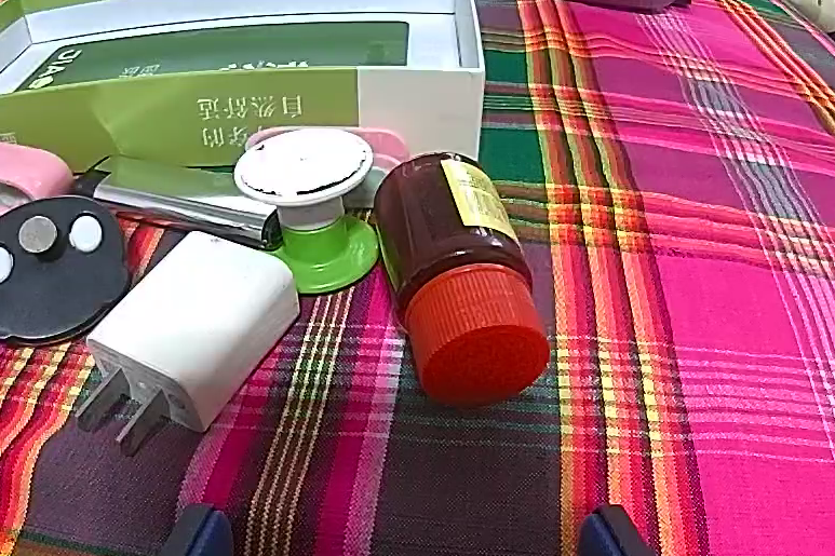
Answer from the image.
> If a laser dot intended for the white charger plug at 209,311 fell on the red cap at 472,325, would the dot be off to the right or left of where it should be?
right
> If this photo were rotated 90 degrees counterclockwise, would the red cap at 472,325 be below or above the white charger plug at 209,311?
above
